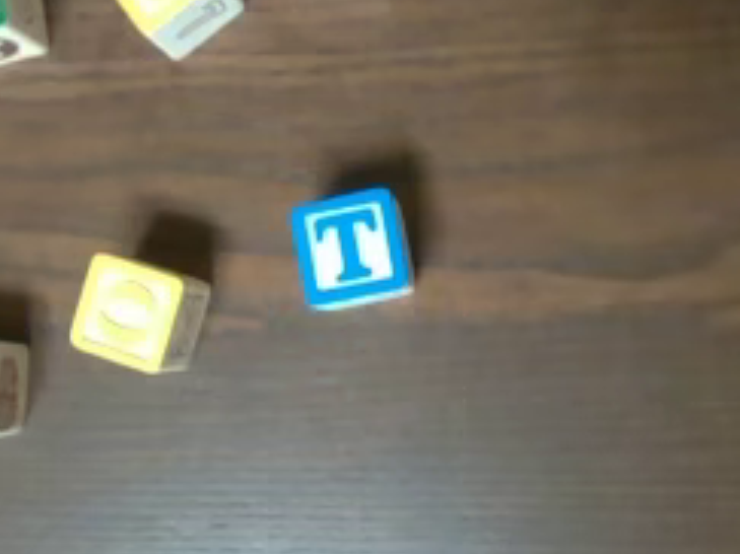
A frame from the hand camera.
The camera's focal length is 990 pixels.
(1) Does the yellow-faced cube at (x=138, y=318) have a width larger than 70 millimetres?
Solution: No.
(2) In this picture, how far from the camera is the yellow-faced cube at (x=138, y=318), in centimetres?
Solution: 29.7 centimetres from the camera.
